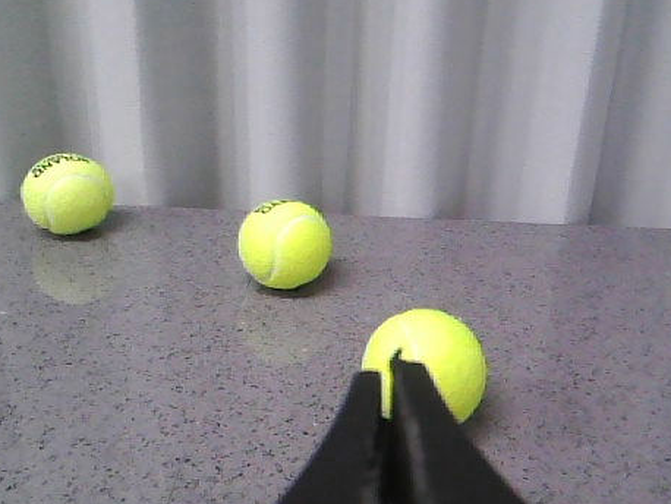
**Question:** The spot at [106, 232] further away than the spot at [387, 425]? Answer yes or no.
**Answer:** Yes

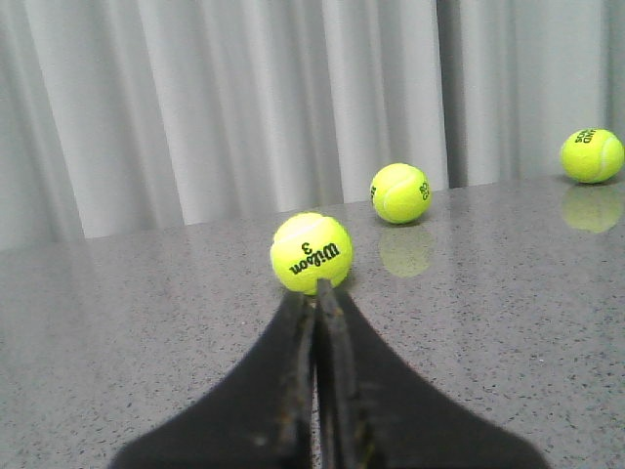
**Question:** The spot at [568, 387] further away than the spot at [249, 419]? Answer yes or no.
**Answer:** Yes

